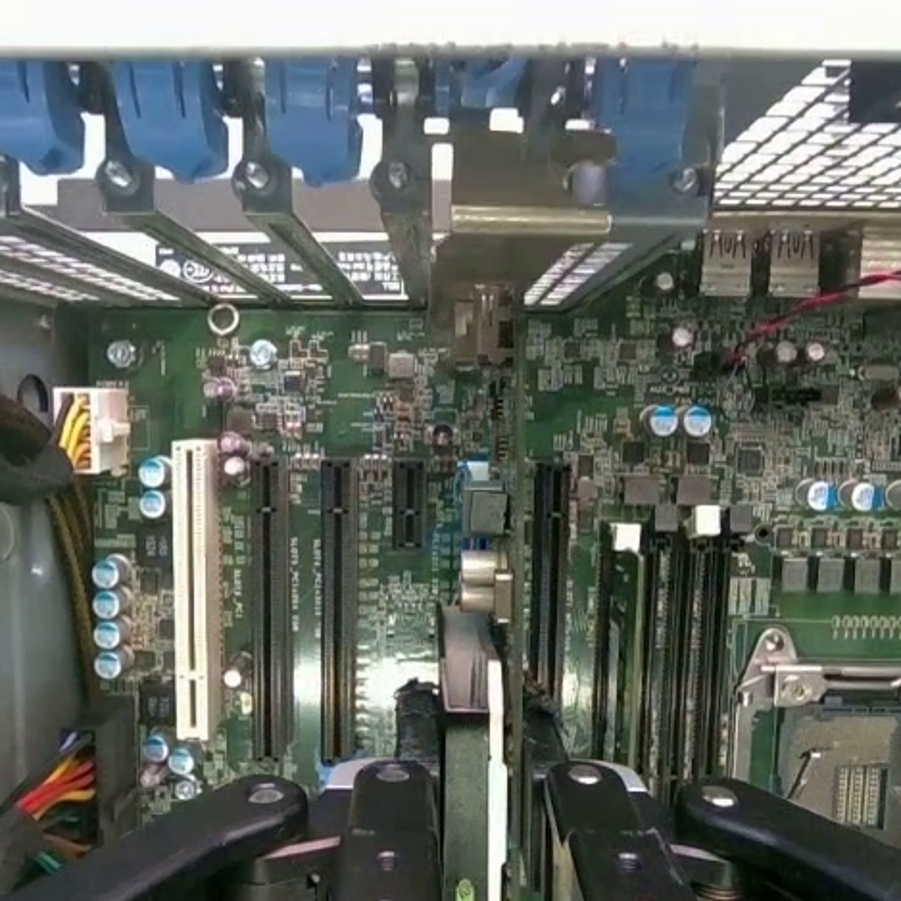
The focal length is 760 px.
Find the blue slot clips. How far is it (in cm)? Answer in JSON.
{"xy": [316, 104], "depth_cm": 9.5}
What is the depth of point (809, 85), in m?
0.109
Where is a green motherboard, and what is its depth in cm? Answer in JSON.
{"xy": [771, 479], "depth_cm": 21.8}
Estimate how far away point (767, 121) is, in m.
0.125
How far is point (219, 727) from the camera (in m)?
0.228
